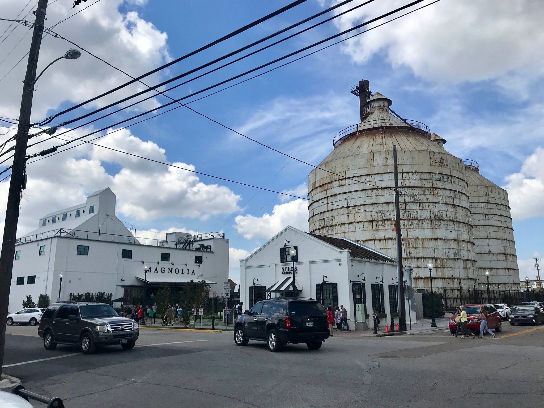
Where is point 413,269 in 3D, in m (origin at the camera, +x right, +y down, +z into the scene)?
(16.80, 7.75, 50.88)

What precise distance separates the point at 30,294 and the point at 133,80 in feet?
141

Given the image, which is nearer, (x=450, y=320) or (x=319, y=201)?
(x=450, y=320)

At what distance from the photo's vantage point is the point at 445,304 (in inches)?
2018

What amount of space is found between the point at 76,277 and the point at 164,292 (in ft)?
47.5

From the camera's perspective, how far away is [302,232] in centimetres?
3194

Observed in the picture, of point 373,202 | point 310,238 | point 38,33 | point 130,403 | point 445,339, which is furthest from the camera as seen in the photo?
point 373,202

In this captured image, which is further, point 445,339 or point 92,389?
point 445,339

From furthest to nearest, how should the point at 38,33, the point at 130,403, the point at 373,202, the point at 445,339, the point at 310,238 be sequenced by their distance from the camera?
1. the point at 373,202
2. the point at 310,238
3. the point at 445,339
4. the point at 38,33
5. the point at 130,403

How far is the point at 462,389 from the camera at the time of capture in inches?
348

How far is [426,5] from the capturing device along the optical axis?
10.3 meters

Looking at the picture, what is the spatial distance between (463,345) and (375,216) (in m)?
36.4

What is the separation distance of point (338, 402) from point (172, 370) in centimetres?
556

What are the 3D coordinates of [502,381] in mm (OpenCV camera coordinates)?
(5161, 3956, 9609)

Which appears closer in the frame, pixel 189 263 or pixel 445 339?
pixel 445 339

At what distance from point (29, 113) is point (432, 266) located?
159 ft

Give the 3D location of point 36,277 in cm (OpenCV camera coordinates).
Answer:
(-2542, 789, 4638)

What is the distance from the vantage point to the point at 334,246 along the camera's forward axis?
31.0 meters

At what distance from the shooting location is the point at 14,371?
40.9ft

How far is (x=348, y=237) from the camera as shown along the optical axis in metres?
54.4

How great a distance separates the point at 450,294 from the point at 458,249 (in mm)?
5839

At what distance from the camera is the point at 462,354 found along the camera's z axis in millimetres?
14219

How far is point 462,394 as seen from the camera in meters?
8.41
